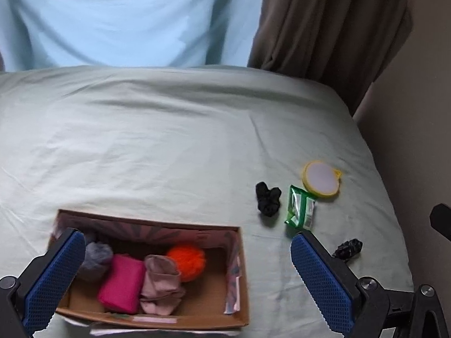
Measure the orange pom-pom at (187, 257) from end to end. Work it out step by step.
True size ≈ 6.8 cm
Edge pixels: (179, 244), (199, 277)
Apparent size = √((199 − 179)² + (277 − 244)²) = 39 px
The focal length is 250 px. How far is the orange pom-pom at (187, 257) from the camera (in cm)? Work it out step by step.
Distance = focal length × true size ÷ apparent size = 250 × 6.8 ÷ 39 = 43.6 cm
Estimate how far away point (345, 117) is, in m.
0.810
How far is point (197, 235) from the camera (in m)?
0.409
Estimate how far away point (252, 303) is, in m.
0.401
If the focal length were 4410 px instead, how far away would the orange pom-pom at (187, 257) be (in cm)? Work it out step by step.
Distance = focal length × true size ÷ apparent size = 4410 × 6.8 ÷ 39 = 768.9 cm
